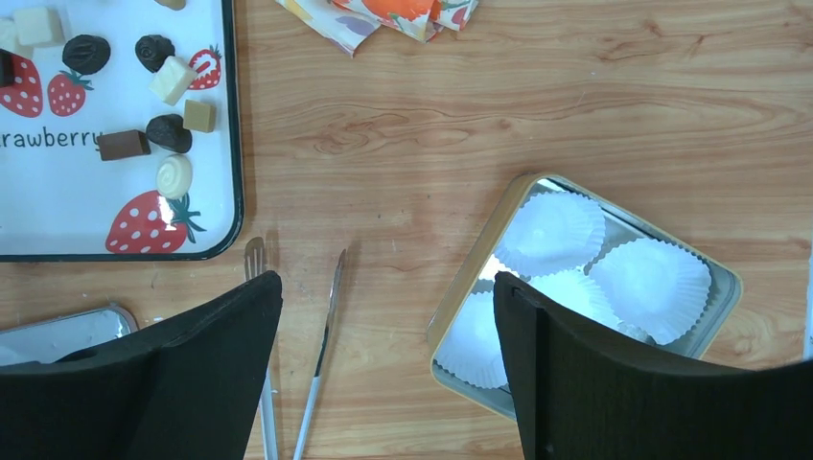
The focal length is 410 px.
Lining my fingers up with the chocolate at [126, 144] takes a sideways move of 22.2 cm left.
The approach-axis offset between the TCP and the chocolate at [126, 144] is 18.7 cm.
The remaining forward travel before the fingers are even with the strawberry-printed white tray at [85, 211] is 16.1 cm.
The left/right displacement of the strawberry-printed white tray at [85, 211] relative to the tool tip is 27.4 cm left.
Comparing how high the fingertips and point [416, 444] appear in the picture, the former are higher.
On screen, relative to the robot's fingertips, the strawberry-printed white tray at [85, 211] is higher.
